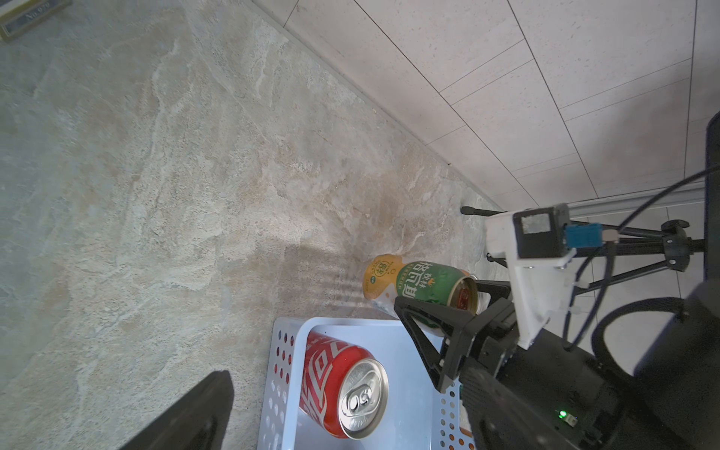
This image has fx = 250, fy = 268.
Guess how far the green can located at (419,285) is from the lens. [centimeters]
About 25 centimeters
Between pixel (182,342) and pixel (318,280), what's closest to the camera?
Pixel (182,342)
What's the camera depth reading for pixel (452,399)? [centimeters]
About 40 centimeters
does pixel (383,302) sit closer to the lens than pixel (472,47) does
Yep
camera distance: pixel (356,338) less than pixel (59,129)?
Nope
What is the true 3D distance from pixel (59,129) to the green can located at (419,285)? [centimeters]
About 31 centimeters
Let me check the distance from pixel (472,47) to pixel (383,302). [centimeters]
About 33 centimeters
